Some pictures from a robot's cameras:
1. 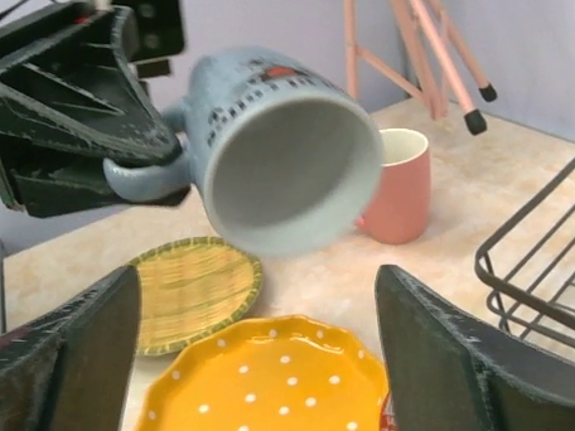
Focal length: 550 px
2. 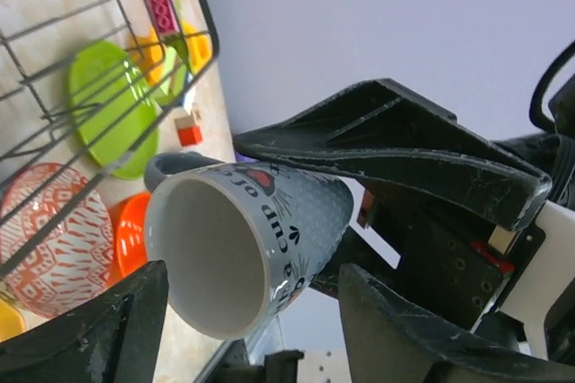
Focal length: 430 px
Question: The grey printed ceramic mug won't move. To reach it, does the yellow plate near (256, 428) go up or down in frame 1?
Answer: up

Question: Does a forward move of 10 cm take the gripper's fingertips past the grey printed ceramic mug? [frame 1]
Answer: yes

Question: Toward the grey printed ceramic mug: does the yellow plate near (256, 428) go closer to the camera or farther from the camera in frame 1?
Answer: closer

